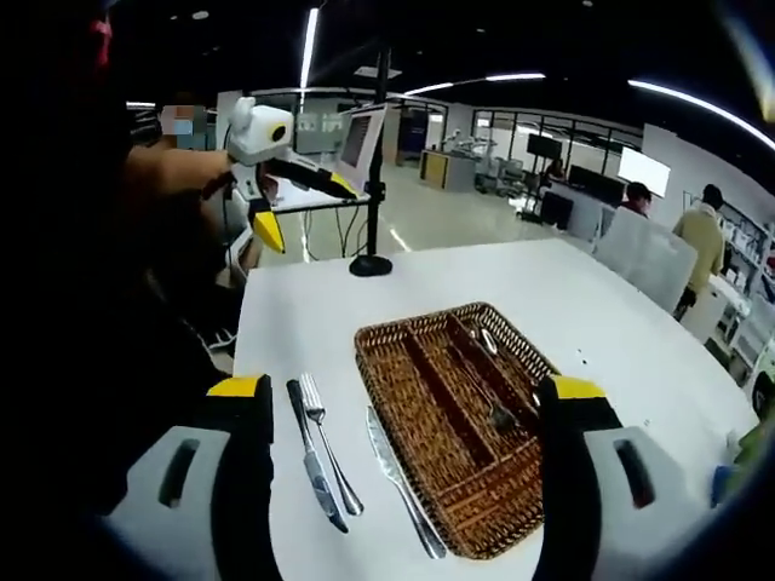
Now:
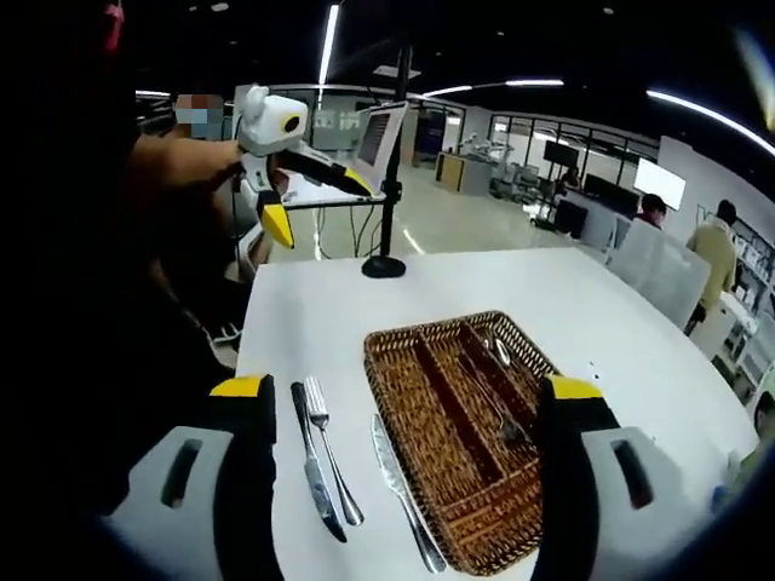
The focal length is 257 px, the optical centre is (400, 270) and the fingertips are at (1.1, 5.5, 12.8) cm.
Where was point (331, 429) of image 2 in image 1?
[327, 423]
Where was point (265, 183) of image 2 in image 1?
[256, 191]
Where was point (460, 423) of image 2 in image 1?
[450, 410]
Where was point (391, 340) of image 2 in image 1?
[381, 335]
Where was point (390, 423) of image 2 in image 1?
[383, 412]
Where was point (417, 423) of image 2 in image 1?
[409, 412]
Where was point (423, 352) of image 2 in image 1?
[412, 345]
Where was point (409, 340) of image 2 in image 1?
[398, 334]
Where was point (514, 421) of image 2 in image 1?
[503, 408]
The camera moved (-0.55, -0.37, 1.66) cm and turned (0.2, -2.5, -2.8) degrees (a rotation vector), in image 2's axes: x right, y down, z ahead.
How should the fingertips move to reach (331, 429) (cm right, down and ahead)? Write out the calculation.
Match in image 1: (327, 423)
Lens distortion: too large to triangulate
Depth ~ 26.2 cm
Right of the camera ~ -8.5 cm
Down from the camera ~ 19.6 cm
From the fingertips = (right, down, depth) - fingertips = (-8.5, 19.6, 26.2) - (1.1, 5.5, 12.8) = (-9.6, 14.1, 13.4) cm
Would the fingertips close on that exact spot? no
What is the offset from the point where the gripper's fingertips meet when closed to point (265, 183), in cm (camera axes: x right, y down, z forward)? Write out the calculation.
Match in image 1: (256, 191)
Lens distortion: too large to triangulate
Depth ~ 24.0 cm
Right of the camera ~ -14.6 cm
Down from the camera ~ -9.4 cm
From the fingertips = (right, down, depth) - fingertips = (-14.6, -9.4, 24.0) - (1.1, 5.5, 12.8) = (-15.7, -14.9, 11.2) cm
Would the fingertips close on that exact spot? no
